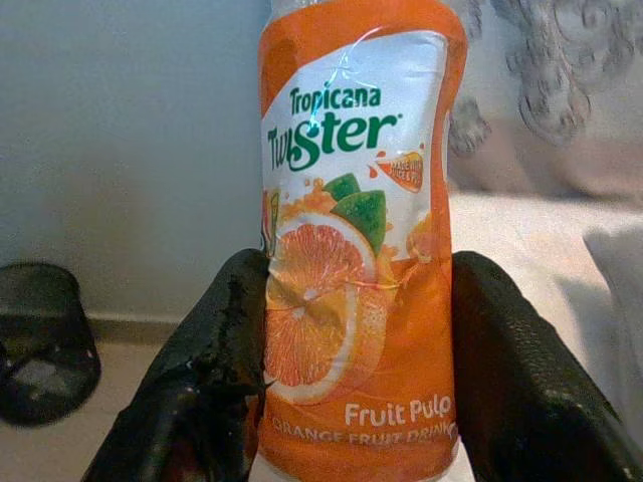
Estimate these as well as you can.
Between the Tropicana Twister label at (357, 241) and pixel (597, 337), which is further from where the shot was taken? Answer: pixel (597, 337)
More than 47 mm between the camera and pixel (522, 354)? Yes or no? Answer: yes
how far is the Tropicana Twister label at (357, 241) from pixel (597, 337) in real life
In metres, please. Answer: 0.359 m
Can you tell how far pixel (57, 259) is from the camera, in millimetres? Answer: 845 mm
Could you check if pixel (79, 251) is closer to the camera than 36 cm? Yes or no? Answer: no
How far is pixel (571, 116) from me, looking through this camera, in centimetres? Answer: 47.8 cm
